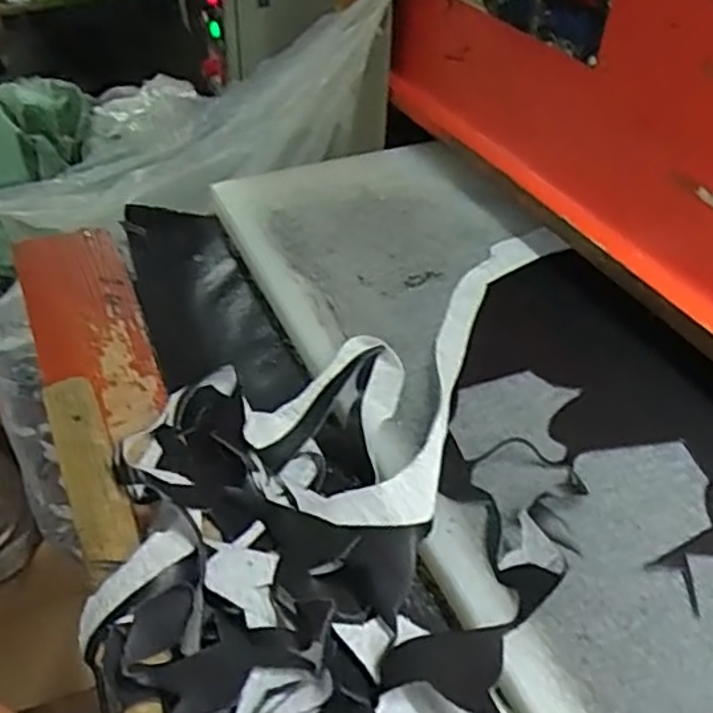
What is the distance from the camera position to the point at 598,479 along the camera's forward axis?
59.9cm

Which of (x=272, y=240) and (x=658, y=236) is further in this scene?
(x=272, y=240)

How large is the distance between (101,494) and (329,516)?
0.170m

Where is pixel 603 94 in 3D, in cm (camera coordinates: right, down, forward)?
(23.3, -24.7, 70.9)

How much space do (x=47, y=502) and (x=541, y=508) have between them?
0.891 m

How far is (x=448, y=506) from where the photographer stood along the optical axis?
1.892 feet

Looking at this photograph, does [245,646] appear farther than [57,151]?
No

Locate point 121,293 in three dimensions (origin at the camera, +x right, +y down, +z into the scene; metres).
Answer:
(-0.244, -0.065, 0.766)

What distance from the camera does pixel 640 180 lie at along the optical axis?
2.336 ft

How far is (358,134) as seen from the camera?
971 millimetres

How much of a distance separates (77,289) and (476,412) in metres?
0.431

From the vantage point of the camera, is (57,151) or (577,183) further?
(57,151)

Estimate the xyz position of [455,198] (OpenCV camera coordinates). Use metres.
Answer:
(0.116, -0.186, 0.877)

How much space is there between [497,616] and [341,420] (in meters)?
0.218

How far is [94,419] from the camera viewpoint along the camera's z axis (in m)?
0.592

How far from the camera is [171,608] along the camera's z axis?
0.482 metres

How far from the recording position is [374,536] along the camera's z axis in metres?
0.541

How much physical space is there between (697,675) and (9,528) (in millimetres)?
1389

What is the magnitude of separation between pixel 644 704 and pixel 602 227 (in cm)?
47.0

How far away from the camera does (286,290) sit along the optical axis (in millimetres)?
774

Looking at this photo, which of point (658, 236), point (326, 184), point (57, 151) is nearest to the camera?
point (658, 236)

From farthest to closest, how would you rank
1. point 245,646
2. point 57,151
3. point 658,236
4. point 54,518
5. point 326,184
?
point 57,151
point 54,518
point 326,184
point 658,236
point 245,646

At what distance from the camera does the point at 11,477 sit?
4.917 feet
